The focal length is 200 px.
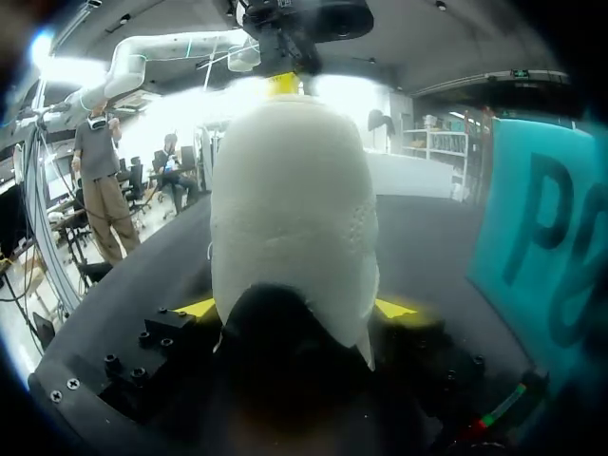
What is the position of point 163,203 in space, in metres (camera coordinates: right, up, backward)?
(-2.829, 0.568, -3.549)

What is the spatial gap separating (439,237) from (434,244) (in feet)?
0.09

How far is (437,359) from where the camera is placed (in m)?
0.05

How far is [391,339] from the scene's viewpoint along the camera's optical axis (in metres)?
0.07

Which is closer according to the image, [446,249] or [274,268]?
[274,268]

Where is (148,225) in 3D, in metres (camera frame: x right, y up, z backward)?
(-2.207, 0.074, -2.384)

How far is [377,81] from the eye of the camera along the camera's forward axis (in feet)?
11.77

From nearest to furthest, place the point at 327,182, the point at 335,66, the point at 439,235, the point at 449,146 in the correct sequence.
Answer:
the point at 327,182
the point at 439,235
the point at 449,146
the point at 335,66

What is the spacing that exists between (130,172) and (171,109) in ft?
5.51

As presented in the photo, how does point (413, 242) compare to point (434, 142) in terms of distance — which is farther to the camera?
point (434, 142)

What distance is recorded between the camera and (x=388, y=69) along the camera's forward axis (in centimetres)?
321.5

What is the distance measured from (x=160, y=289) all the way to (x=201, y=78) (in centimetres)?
465.2

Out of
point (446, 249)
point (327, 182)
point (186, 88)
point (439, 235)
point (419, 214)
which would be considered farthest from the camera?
point (186, 88)

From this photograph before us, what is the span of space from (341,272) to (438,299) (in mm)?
129

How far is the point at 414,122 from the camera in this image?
3982 millimetres

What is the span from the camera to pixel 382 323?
0.249 ft

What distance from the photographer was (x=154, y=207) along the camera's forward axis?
336.2cm

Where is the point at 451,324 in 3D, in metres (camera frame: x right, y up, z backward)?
(0.112, -0.068, -0.101)

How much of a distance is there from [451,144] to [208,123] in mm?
3724

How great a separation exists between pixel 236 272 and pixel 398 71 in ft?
17.35

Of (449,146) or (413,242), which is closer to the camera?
(413,242)

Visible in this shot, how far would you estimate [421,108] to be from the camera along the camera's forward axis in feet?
11.89

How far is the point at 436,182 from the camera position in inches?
17.21
